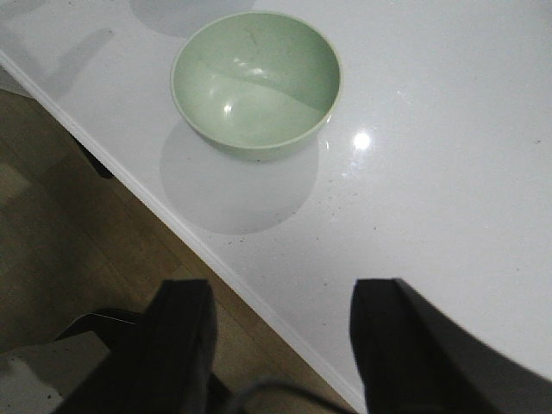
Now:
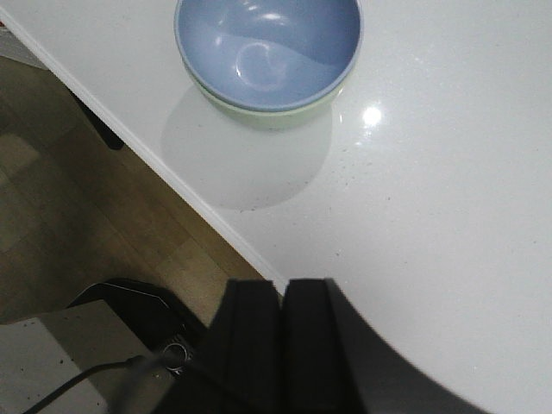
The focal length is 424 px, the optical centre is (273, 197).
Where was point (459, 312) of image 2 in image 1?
hidden
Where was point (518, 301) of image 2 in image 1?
[504, 328]
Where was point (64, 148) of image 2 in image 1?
[55, 177]
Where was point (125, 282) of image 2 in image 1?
[115, 312]
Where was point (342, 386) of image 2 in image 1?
on the gripper
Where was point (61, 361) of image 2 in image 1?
[49, 396]
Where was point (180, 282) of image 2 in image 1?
hidden
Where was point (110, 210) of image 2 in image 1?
[101, 238]
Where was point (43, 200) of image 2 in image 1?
[33, 229]
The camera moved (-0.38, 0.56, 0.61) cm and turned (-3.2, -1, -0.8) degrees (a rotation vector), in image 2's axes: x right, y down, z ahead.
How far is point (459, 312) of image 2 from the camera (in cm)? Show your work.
Same point in image 1: hidden, so can't triangulate
Depth by eye ≈ 30.4 cm
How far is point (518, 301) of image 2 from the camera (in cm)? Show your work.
Same point in image 1: (504, 328)
Lens distortion: small
With the camera's turn undone = (504, 328) rotated by (3.2, 1, 0.8) degrees = (508, 307)
Shift in x = 508 - 518 = -10 px
Pixels from centre = 508 - 273 = 235 px
Depth = (focal length · move right - pixels from centre · move ahead) / shift = (424 · (-0.38) - 235 · 0.61) / (-10) = (-161.12 - 143.35) / (-10) = -304.47 / (-10) = 30.4 cm
